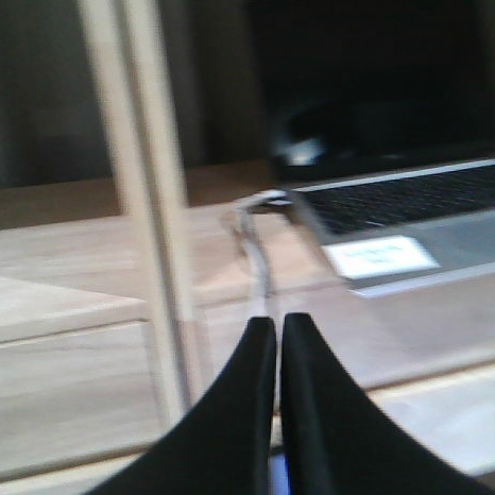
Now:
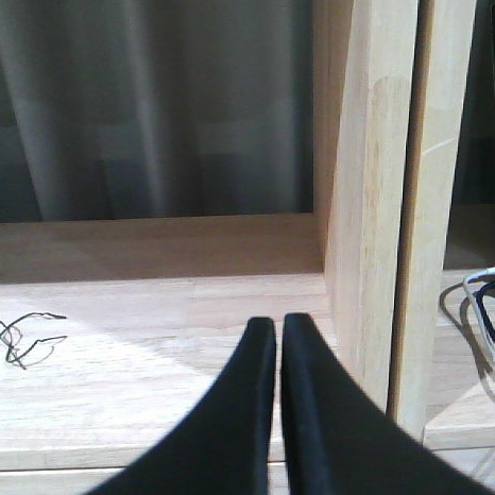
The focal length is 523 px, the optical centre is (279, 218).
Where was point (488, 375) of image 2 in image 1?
[244, 258]
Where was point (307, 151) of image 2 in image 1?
hidden
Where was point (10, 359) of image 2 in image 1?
out of view
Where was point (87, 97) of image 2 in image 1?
out of view
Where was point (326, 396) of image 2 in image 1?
on the gripper
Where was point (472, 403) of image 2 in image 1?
[229, 273]
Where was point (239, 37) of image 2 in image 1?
[60, 33]
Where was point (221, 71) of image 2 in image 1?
[48, 62]
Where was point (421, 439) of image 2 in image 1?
[192, 298]
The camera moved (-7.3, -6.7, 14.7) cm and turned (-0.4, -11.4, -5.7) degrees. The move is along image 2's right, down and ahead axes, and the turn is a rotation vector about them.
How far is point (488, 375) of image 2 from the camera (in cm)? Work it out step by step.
Same point in image 1: (244, 258)
Lens distortion: small
Without the rotation = (244, 258) rotated by (0.4, 11.4, 5.7) degrees = (345, 256)
Disparity in x = 345 - 488 = -143 px
Pixels from centre = 345 - 279 = 66 px
Depth = (focal length * move right - pixels from centre * move ahead) / disparity = (523 * (-7.3) - 66 * 14.7) / (-143) = (-3817.9 - 970.2) / (-143) = -4788.1 / (-143) = 33.5 cm
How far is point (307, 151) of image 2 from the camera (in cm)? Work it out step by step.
Same point in image 1: hidden, so can't triangulate
Estimated depth ≈ 61.8 cm
